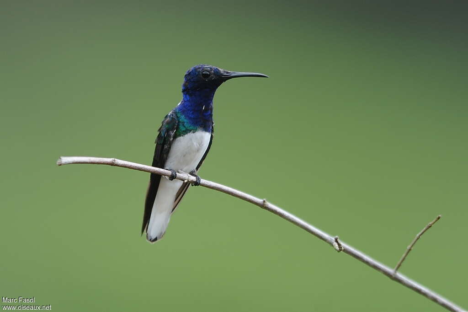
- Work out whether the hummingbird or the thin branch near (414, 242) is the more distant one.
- That's the hummingbird.
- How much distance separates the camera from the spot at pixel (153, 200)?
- It's about 377 millimeters away.
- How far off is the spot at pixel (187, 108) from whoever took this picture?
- Roughly 369 millimeters from the viewpoint.
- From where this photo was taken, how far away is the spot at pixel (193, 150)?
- It's roughly 372 millimeters from the lens.
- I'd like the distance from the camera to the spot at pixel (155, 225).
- About 383 millimeters from the camera.
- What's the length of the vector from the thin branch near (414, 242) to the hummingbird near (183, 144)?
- roughly 126 millimeters
